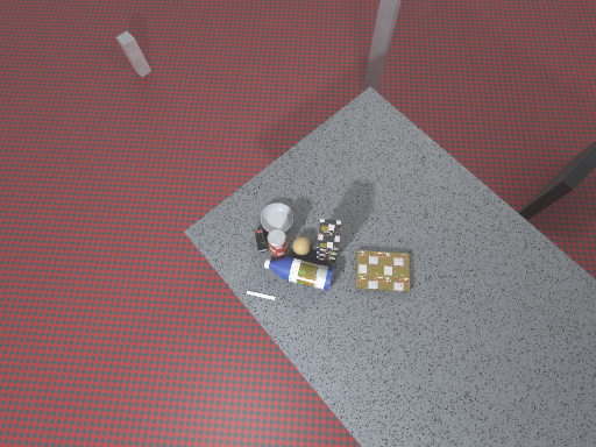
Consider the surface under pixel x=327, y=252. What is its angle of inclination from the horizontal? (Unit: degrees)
88°.
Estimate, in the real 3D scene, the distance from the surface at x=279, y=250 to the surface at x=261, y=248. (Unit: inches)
3.3in.
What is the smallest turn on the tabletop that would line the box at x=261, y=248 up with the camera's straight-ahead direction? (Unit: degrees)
11°.
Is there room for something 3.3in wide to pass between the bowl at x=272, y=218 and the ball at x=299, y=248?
No.
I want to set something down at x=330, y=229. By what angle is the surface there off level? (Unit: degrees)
0°.
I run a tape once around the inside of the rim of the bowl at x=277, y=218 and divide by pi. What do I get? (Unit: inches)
4.0in.
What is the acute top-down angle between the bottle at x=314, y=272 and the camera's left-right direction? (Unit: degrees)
15°.
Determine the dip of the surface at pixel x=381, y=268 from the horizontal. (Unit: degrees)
0°.
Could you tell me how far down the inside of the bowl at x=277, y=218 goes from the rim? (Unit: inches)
0.9in.
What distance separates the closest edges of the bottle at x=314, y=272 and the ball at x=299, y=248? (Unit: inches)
0.7in.
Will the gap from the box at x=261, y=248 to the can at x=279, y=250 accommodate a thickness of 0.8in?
No.
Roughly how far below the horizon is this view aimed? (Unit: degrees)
70°.
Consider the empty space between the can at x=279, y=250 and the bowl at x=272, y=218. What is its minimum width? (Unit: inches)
0.7in.
